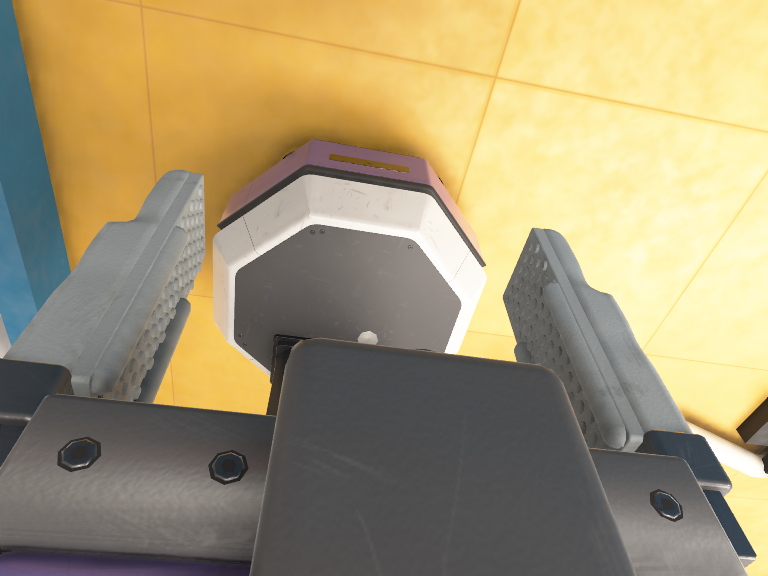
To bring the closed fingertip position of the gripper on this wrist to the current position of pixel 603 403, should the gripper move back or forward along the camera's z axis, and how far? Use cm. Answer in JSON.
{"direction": "back", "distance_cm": 5.4}

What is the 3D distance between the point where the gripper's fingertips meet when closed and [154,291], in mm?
69

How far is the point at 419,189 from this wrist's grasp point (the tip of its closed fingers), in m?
0.722

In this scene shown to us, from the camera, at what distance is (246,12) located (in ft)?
2.792

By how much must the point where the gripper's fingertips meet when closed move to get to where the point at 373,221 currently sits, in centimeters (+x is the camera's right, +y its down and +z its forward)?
(-1.1, -9.1, 66.4)

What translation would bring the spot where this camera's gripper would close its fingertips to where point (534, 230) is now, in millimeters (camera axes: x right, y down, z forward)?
(50, -3, -4)

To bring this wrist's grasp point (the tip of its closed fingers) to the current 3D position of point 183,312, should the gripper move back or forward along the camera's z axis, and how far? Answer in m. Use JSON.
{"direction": "back", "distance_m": 0.025}

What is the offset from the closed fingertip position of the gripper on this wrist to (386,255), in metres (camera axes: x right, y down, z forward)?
(0.009, -0.039, 0.694)

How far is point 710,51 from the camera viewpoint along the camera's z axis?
35.57 inches

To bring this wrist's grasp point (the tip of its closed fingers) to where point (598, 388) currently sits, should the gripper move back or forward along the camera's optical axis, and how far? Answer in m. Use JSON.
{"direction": "back", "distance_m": 0.051}

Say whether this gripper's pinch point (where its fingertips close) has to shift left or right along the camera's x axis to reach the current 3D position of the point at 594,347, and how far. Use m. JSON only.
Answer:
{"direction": "right", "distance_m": 0.052}

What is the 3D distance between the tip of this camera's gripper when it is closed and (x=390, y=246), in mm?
686

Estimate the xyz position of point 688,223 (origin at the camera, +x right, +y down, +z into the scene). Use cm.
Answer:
(65.5, -13.9, 112.0)

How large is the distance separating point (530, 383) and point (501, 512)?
0.054 feet

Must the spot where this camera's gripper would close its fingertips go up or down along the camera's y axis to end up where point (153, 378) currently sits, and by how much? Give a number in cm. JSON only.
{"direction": "down", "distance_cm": 3.4}

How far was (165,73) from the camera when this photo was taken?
0.907 metres

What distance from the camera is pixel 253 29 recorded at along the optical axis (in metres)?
0.867

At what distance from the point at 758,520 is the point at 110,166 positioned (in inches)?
94.10

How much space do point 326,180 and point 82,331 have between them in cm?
76.2

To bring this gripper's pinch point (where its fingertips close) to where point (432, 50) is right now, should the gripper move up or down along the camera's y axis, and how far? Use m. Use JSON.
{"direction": "up", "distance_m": 0.393}
